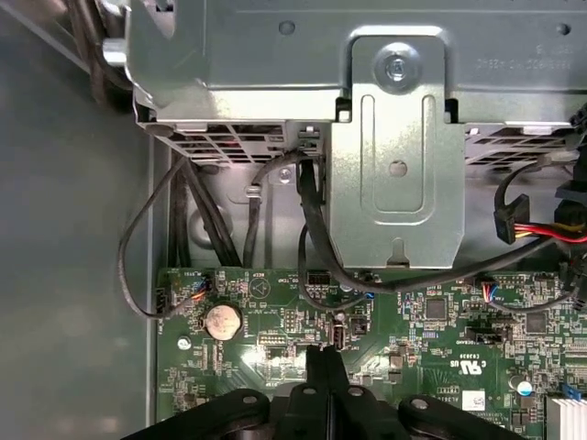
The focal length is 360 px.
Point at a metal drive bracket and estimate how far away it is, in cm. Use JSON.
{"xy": [396, 159], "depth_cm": 13.1}
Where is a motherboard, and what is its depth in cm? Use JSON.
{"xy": [435, 341], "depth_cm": 21.2}
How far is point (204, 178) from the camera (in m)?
0.231
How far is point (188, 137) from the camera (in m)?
0.162
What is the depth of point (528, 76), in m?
0.130
